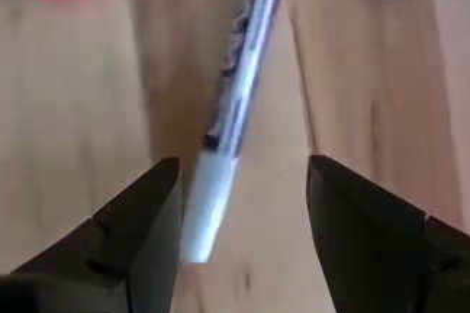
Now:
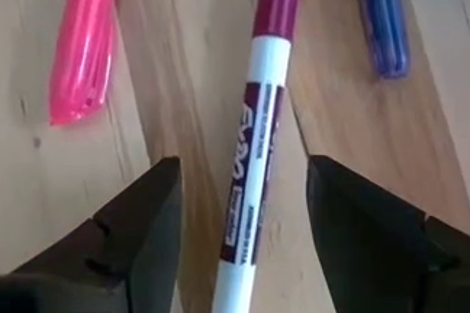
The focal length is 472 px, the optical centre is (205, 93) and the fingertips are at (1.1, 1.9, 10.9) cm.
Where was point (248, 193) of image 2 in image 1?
[237, 85]
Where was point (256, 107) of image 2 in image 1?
out of view
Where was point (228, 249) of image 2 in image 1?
[211, 140]
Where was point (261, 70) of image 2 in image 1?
out of view
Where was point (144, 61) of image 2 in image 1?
out of view
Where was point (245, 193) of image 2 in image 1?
[234, 84]
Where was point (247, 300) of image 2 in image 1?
[226, 193]
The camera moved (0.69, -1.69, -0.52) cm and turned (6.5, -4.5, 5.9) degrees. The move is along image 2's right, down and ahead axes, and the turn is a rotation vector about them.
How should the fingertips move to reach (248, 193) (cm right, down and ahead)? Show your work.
In image 1: (237, 85)
Lens distortion: small
Without the rotation = (237, 85) rotated by (-6.5, 4.5, -5.9) degrees = (276, 134)
Disparity in y = 134 - 193 = -59 px
Pixels from centre = 134 - 93 = 41 px
Depth = (focal length · move down - pixels from centre · move ahead) / disparity = (472 · (-1.69) - 41 · (-0.52)) / (-59) = (-797.68 - (-21.32)) / (-59) = -776.36 / (-59) = 13.2 cm
Right of the camera = (x - centre x) · depth / focal length = (248 - 205) · 13.2 / 472 = 1.2 cm
Down from the camera = (y - centre y) · depth / focal length = (193 - 93) · 13.2 / 472 = 2.8 cm
Offset = (right, down, depth) - fingertips = (1.2, 2.8, 13.2) - (1.1, 1.9, 10.9) = (0.1, 0.9, 2.3) cm
Between the fingers? no
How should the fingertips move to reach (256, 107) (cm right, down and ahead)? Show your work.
In image 1: out of view, so can't triangulate
Depth ≈ 13.0 cm
Right of the camera = (x - centre x) · depth / focal length = (256 - 205) · 13.0 / 472 = 1.4 cm
Down from the camera = (y - centre y) · depth / focal length = (107 - 93) · 13.0 / 472 = 0.4 cm
Offset = (right, down, depth) - fingertips = (1.4, 0.4, 13.0) - (1.1, 1.9, 10.9) = (0.3, -1.5, 2.1) cm
Between the fingers? no
